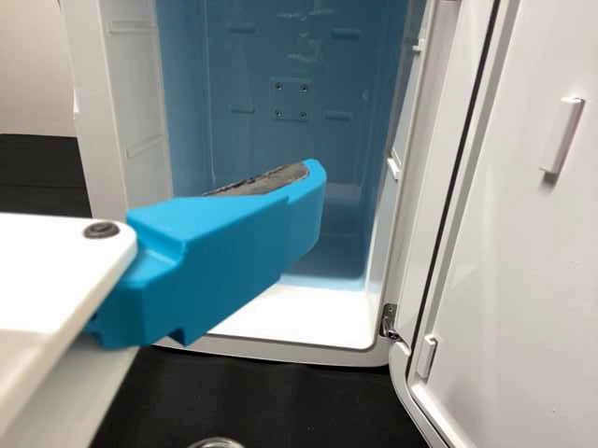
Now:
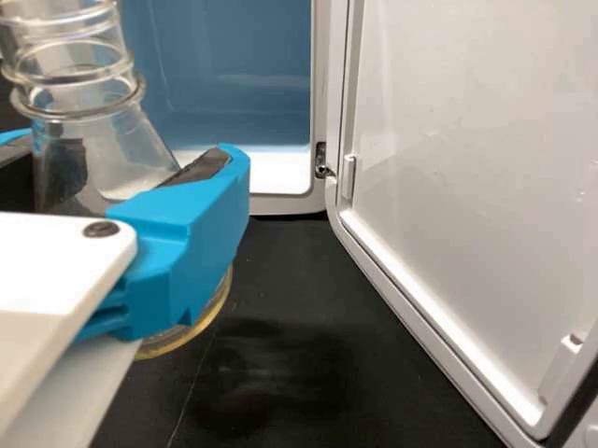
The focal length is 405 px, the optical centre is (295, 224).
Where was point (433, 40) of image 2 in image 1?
[559, 289]
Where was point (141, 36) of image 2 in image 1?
[200, 160]
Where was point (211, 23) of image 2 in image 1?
[267, 151]
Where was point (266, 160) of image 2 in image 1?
[319, 296]
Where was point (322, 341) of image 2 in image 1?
out of view
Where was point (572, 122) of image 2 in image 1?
out of view
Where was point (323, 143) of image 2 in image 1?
[394, 305]
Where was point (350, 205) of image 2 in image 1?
[424, 382]
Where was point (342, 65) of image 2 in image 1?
[430, 254]
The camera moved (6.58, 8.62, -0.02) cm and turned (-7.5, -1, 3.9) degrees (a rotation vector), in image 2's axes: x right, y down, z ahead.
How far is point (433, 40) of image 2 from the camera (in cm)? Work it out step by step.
In image 1: (559, 289)
Lens distortion: small
Corrected for the turn = (559, 289) rotated by (7.5, 1, -3.9) degrees = (569, 218)
Disparity in y = 218 - 40 = 178 px
Pixels from centre = 218 - 224 = -6 px
Depth = (focal length × move down - pixels from centre × move ahead) / disparity = (405 × 8.62 - (-6) × (-0.02)) / 178 = (3491.1 - 0.12) / 178 = 3490.98 / 178 = 19.6 cm
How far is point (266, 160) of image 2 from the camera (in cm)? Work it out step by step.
In image 1: (319, 296)
Lens distortion: small
Corrected for the turn = (319, 296) rotated by (7.5, 1, -3.9) degrees = (329, 240)
Disparity in y = 240 - 160 = 80 px
Pixels from centre = 240 - 224 = 16 px
Depth = (focal length × move down - pixels from centre × move ahead) / disparity = (405 × 8.62 - 16 × (-0.02)) / 80 = (3491.1 - (-0.32)) / 80 = 3491.42 / 80 = 43.6 cm
